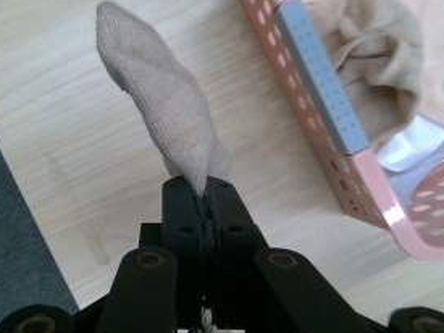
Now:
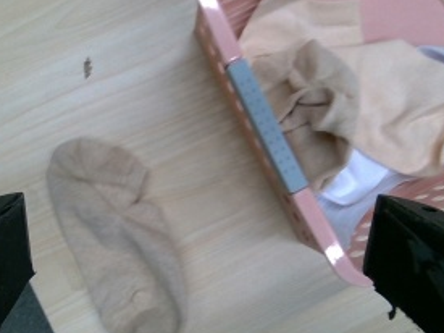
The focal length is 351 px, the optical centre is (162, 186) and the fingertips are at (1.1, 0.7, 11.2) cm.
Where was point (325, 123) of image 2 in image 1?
[386, 75]
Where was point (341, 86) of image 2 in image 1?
[404, 33]
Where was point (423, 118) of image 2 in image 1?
out of view
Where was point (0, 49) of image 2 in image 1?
[15, 2]
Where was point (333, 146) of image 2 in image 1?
[393, 102]
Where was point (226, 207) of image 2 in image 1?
[264, 175]
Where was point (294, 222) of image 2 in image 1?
[340, 191]
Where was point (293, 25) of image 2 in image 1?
out of view
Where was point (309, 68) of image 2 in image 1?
[364, 15]
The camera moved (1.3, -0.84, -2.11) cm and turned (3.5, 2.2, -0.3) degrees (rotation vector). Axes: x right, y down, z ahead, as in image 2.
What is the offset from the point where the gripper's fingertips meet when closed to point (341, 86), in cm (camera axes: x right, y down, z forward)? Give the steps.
Match in image 1: (404, 33)
Lens distortion: small
Corrected for the turn = (404, 33) rotated by (-3.5, -2.2, 0.3) degrees = (380, 62)
Parallax in x = 380 - 341 = 39 px
Pixels from centre = 380 - 162 = 218 px
Depth = (focal length * move right - pixels from centre * move ahead) / parallax = (351 * 1.3 - 218 * (-2.11)) / 39 = (456.3 - (-459.98)) / 39 = 916.28 / 39 = 23.5 cm
Right of the camera ≈ 12.1 cm
Down from the camera ≈ -6.8 cm
Offset = (right, down, depth) - fingertips = (12.1, -6.8, 23.5) - (1.1, 0.7, 11.2) = (11.0, -7.5, 12.3) cm
Would closing now pinch that exact spot? no
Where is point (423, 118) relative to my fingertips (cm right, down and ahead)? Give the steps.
Match in image 1: out of view, so can't triangulate
Depth by eye ≈ 25.2 cm
Right of the camera ≈ 19.0 cm
Down from the camera ≈ -4.9 cm
Offset = (right, down, depth) - fingertips = (19.0, -4.9, 25.2) - (1.1, 0.7, 11.2) = (17.9, -5.6, 14.0) cm
Would closing now pinch that exact spot? no
